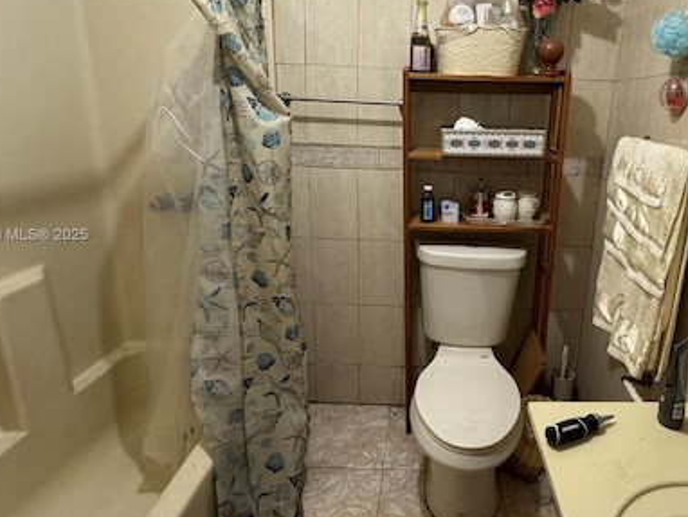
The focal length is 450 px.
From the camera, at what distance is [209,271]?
129 cm

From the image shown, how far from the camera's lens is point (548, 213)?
1492 mm

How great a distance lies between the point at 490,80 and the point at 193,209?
0.97 m

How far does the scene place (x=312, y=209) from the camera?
1.84m

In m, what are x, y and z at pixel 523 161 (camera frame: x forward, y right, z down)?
(1.59, 0.69, -0.38)

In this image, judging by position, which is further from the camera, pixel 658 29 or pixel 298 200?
pixel 298 200

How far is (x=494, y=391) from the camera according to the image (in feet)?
4.59

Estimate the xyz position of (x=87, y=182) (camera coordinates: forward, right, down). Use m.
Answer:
(1.80, -0.87, -0.28)

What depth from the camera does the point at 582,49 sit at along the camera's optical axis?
1.44m

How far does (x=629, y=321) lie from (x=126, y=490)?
164cm

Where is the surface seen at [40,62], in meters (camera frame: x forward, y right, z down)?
(1.58, -0.90, -0.62)

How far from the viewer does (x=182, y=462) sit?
154cm

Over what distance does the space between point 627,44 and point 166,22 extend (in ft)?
5.28

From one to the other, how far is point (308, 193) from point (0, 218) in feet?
2.94

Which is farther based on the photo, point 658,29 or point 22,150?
point 22,150

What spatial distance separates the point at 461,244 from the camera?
1.70 m

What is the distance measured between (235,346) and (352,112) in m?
0.93

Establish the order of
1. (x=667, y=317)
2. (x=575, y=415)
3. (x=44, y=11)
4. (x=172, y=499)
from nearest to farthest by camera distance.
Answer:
1. (x=575, y=415)
2. (x=667, y=317)
3. (x=172, y=499)
4. (x=44, y=11)

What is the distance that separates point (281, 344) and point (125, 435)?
0.81 meters

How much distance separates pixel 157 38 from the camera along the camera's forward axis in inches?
66.1

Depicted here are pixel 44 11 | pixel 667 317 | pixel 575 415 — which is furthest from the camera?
pixel 44 11

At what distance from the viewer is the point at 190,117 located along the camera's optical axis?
1.25 m
